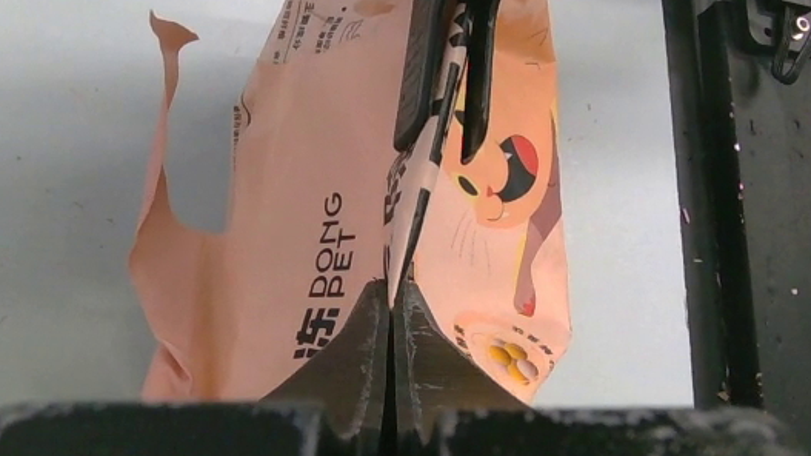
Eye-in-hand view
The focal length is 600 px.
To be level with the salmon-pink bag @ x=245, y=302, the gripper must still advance 14 mm.
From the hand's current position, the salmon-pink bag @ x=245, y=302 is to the left.
